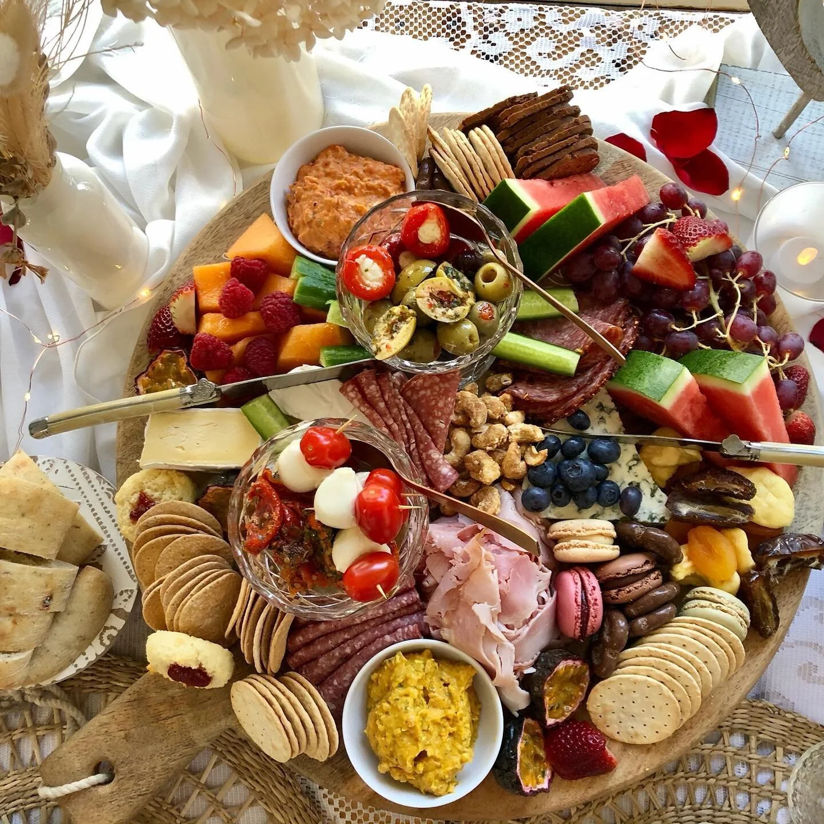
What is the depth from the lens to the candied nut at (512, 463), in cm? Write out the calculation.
Opposite edges: (513, 441), (513, 481)
Real span across the line of sight ≈ 2.4 cm
Apparent span = 481 − 441 = 40 px
Focal length ≈ 810 px
Distance = focal length × real span / apparent span = 810 × 2.4 / 40 = 48.6 cm
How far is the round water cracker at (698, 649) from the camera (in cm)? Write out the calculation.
Opposite edges: (658, 629), (733, 673)
Real span across the line of sight ≈ 5.1 cm
Apparent span = √((733 − 658)² + (673 − 629)²) = 87 px
Distance = focal length × real span / apparent span = 810 × 5.1 / 87 = 47.5 cm
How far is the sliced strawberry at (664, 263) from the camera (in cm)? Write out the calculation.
Opposite edges: (640, 251), (696, 279)
Real span across the line of sight ≈ 3.9 cm
Apparent span = √((696 − 640)² + (279 − 251)²) = 63 px
Distance = focal length × real span / apparent span = 810 × 3.9 / 63 = 50.1 cm
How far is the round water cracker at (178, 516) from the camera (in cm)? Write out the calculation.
Opposite edges: (136, 523), (220, 524)
Real span across the line of sight ≈ 5.2 cm
Apparent span = √((220 − 136)² + (524 − 523)²) = 84 px
Distance = focal length × real span / apparent span = 810 × 5.2 / 84 = 50.1 cm
